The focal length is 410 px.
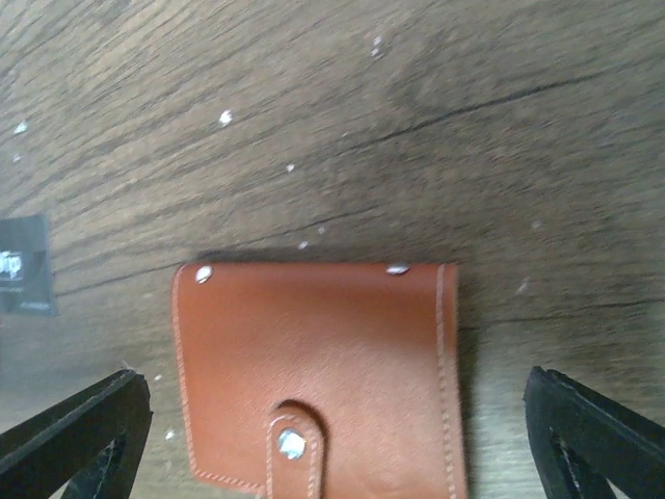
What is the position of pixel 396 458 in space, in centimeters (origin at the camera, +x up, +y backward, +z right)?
(-6.0, -11.6, 1.9)

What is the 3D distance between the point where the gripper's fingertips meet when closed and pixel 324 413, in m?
0.03

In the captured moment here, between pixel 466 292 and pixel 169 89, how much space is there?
0.14m

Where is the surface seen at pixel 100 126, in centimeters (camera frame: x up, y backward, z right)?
(5.7, -18.6, -10.6)

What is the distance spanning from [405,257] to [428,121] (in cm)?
4.1

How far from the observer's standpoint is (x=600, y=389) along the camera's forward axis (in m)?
0.10

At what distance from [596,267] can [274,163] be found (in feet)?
0.34

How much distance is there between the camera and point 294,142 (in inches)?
5.53

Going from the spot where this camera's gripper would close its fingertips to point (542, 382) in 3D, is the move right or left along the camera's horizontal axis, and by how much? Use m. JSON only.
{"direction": "right", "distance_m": 0.045}

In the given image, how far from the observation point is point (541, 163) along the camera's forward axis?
107 mm

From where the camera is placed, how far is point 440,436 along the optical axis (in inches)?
4.33

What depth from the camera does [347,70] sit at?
0.13 m

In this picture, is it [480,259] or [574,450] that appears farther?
[480,259]

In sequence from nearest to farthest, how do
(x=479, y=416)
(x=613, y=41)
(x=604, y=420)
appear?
(x=604, y=420), (x=613, y=41), (x=479, y=416)

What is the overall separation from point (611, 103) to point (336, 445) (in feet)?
0.40

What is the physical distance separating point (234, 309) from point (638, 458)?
11.2 cm

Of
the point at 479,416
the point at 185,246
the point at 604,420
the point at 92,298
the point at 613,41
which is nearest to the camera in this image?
the point at 604,420

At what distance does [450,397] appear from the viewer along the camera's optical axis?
108 millimetres

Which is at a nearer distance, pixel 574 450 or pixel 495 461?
pixel 574 450

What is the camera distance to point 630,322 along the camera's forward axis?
101 mm

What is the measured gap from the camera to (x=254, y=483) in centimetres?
14.1

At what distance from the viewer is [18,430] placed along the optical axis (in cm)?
6.5

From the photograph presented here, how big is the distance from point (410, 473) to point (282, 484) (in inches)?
1.75

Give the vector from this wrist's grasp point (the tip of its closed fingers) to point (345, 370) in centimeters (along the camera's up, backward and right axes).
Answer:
(-0.2, -2.6, 0.3)

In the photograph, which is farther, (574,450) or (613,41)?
(613,41)

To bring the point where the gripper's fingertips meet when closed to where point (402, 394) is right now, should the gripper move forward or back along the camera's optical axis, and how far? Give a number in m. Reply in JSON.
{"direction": "forward", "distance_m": 0.019}

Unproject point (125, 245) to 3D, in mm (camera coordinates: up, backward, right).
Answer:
(2, -184, -93)
